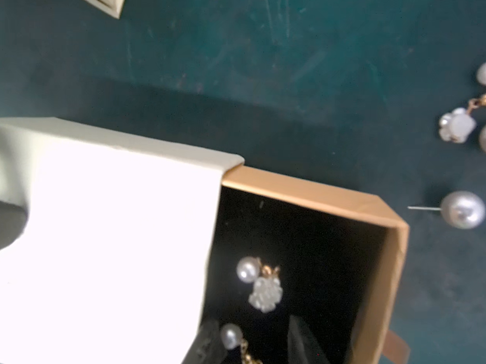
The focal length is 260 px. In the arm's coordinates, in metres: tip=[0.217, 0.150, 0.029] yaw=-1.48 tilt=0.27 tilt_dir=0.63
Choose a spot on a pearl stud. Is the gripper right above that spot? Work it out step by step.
Pearl stud: pixel (462, 209)
Where the gripper would land: (255, 271)
Offset right in the image ≈ 0.088 m
Offset up in the image ≈ 0.038 m
Image right, in the arm's axes = (cos(yaw), sin(yaw)) = (cos(-1.48), sin(-1.48)) = (0.091, -0.996)
Image up, in the arm's axes = (-sin(yaw), cos(yaw)) = (0.996, 0.091)
Move = offset right × image right + offset up × image up = 0.088 × (0.091, -0.996) + 0.038 × (0.996, 0.091) = (0.046, -0.084) m
Target = tip + move = (0.217, 0.150) + (0.046, -0.084) = (0.263, 0.066) m
Length of the move = √(0.046² + (-0.084)²) = 0.096 m
Lined up (within 0.02 m)? 0.096 ≥ 0.02, so no
